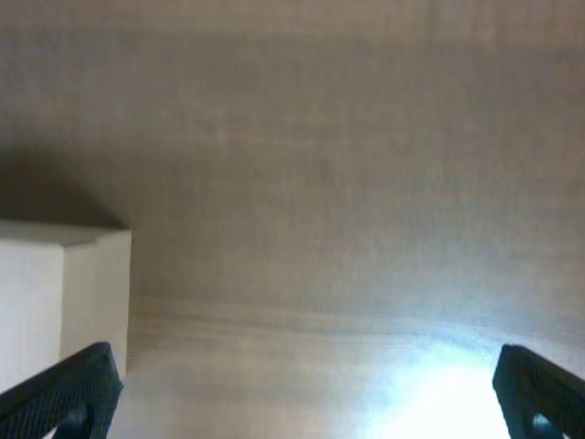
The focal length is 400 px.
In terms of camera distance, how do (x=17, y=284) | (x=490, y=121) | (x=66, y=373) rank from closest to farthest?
(x=66, y=373) < (x=17, y=284) < (x=490, y=121)

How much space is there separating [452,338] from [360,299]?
0.092 metres

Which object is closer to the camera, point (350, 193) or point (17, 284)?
point (17, 284)

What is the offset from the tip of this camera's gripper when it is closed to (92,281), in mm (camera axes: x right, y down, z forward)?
(-150, 10, 199)

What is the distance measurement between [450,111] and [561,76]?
10.2 cm

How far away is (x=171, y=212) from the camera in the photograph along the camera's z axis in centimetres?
35.6

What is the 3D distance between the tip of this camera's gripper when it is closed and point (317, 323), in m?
0.269

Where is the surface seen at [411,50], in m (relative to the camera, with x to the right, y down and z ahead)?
(0.103, -0.147, 0.337)

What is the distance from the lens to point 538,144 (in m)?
0.338

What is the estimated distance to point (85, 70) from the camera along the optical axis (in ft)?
1.151

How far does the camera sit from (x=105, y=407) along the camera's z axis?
3.58 inches

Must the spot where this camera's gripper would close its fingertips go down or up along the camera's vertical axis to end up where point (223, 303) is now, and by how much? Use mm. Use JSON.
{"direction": "down", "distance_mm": 41}

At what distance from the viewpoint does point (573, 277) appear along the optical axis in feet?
1.128

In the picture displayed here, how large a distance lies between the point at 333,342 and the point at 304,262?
0.077 meters

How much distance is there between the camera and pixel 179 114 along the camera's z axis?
35.0 centimetres

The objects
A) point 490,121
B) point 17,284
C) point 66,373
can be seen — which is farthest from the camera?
point 490,121

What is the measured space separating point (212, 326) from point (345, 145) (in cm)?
20.1

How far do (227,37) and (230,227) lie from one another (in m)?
0.165

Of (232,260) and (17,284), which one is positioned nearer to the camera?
(17,284)

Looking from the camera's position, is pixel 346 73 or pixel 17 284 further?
pixel 346 73

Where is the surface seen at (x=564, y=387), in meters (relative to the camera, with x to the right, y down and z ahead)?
(0.049, 0.030, 0.069)

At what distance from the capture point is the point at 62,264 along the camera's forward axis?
259 mm

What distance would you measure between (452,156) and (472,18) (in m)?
0.120

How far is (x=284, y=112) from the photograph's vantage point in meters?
0.345

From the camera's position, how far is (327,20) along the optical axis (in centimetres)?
33.9

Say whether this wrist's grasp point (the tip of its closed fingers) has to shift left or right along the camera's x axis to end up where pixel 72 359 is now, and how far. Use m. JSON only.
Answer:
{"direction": "left", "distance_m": 0.049}

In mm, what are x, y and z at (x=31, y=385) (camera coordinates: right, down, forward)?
(-46, 30, 72)
